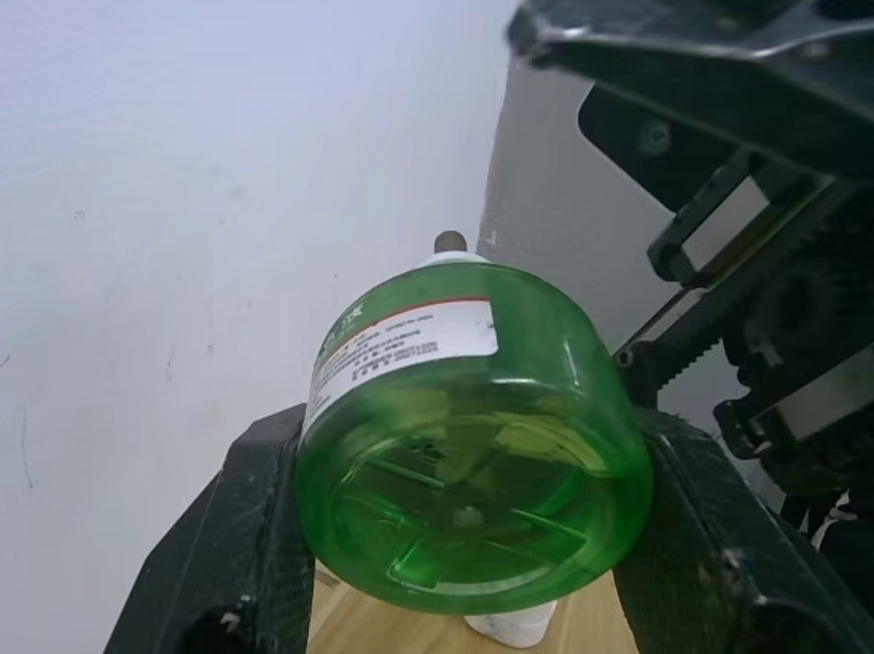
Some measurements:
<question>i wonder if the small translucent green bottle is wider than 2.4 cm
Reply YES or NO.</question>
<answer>YES</answer>
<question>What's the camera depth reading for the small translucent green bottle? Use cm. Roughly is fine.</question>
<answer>~7 cm</answer>
